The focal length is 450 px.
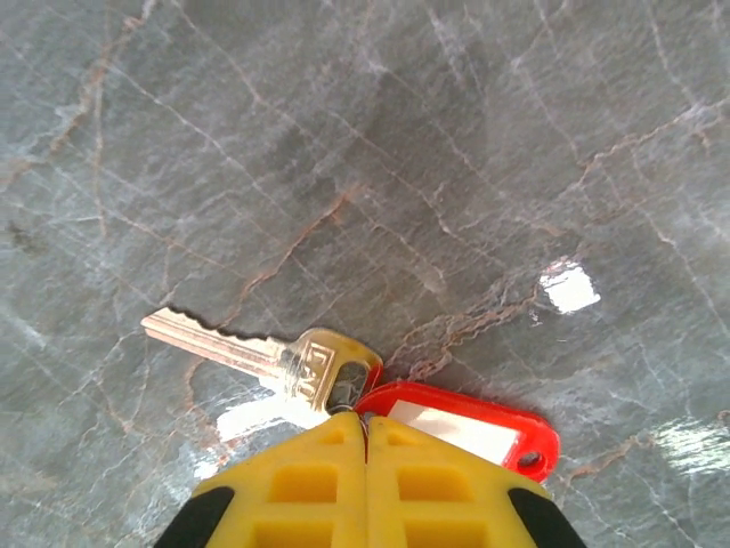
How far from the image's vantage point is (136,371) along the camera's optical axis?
0.339 ft

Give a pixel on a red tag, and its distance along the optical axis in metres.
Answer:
(468, 428), 0.099 metres

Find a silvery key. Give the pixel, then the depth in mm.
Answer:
(253, 351), 99 mm

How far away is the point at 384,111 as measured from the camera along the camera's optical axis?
0.081 metres

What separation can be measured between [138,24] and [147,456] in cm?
9.7

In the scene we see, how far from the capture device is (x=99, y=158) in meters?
0.088

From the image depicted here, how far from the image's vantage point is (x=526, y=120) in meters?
0.080

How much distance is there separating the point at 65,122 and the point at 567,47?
0.094 metres

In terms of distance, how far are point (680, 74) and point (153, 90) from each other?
94mm

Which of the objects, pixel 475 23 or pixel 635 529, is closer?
pixel 475 23

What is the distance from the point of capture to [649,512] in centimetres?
10.6

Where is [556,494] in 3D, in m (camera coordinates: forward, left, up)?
(0.106, -0.045, -0.054)

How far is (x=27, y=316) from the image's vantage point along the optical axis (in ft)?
0.330

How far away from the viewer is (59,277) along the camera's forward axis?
9.7cm

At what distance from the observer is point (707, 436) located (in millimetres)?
98

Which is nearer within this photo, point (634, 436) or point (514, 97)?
point (514, 97)

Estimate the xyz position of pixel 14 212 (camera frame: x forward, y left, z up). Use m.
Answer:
(0.093, 0.075, 0.012)
